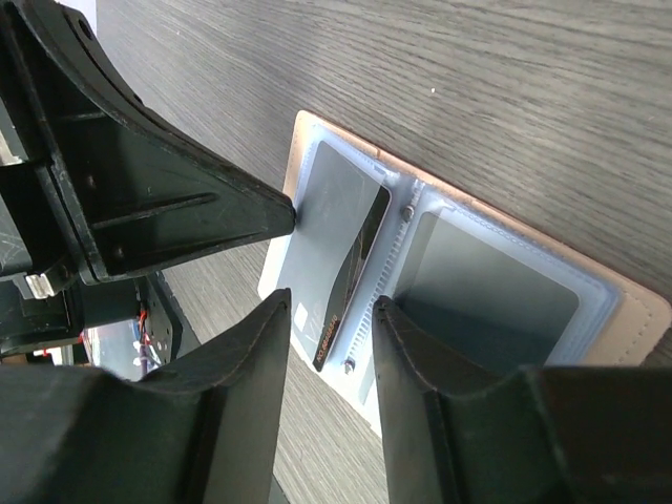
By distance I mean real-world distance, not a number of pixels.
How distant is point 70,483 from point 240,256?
9.13 inches

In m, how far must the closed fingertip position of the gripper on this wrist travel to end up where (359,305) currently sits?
0.025

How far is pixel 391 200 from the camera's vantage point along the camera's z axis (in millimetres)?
152

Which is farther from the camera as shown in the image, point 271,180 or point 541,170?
point 271,180

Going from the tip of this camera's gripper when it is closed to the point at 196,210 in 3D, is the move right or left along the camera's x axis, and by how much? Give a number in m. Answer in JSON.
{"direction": "left", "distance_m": 0.055}

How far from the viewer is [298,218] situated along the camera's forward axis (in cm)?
19.7

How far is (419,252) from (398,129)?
0.147 ft

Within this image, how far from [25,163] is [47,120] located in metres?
0.016

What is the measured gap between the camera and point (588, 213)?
0.103 metres

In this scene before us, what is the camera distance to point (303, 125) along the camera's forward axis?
191 millimetres

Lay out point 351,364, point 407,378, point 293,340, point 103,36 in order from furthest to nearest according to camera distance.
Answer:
point 103,36
point 293,340
point 351,364
point 407,378

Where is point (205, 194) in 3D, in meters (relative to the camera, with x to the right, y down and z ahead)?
(-0.054, -0.023, 0.168)

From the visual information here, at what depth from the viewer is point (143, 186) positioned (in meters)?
0.160

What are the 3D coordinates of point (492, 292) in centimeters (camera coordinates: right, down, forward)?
(4.8, 1.3, 12.7)

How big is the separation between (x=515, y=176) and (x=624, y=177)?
2.7 centimetres

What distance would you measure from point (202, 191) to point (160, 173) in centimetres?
1.7

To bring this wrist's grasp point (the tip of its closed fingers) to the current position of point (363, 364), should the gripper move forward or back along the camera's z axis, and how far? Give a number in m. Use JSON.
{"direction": "forward", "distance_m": 0.025}

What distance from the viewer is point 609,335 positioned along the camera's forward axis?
103mm

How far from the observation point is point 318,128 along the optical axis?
0.598 feet

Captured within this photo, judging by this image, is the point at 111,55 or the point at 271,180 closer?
the point at 271,180

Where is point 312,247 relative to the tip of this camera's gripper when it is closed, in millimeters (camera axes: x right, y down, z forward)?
(-9, -20, 41)

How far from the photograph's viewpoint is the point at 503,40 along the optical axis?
114mm

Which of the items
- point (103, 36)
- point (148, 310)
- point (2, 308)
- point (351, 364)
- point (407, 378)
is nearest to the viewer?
point (407, 378)

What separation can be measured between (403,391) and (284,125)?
0.159m

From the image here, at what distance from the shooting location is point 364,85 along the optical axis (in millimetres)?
158

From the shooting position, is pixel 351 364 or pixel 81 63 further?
pixel 351 364

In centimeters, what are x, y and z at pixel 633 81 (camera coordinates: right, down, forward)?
(6.7, -3.9, 9.3)
